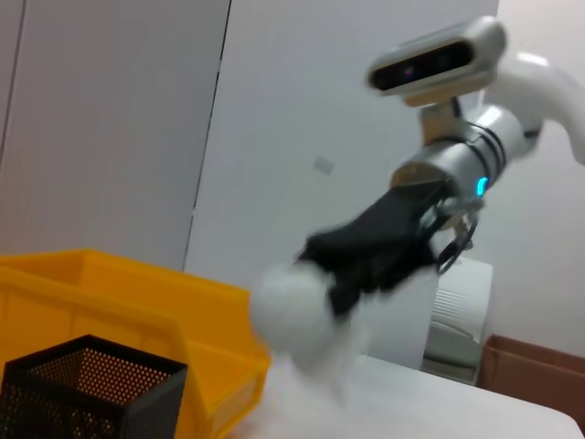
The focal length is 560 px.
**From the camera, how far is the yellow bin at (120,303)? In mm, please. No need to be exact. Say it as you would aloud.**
Four hundred three millimetres

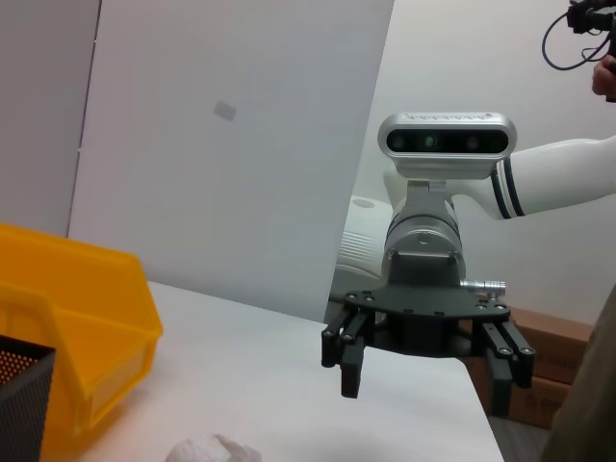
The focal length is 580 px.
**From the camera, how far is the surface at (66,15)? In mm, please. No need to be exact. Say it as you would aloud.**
Seven hundred sixty-one millimetres

